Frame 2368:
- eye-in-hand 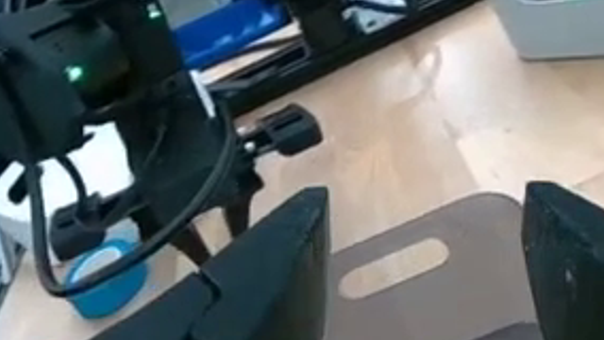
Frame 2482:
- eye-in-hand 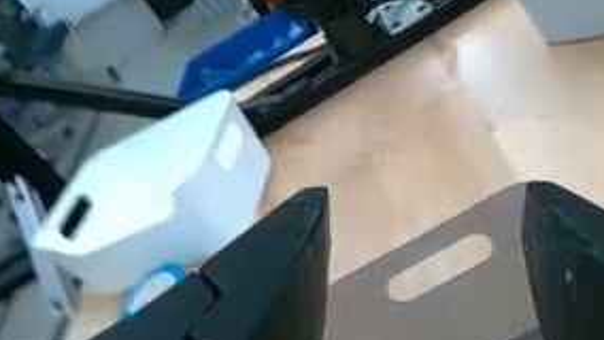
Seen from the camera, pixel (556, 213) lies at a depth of 3.6 inches.
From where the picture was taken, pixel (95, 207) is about 28.0 inches away.
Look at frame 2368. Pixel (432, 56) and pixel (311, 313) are 22.2 inches apart.
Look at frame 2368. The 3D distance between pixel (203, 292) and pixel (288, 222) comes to 0.8 inches.
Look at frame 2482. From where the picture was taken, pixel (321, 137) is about 25.8 inches away.
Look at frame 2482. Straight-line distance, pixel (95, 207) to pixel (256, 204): 7.4 inches.
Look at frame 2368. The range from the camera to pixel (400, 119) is 22.3 inches.
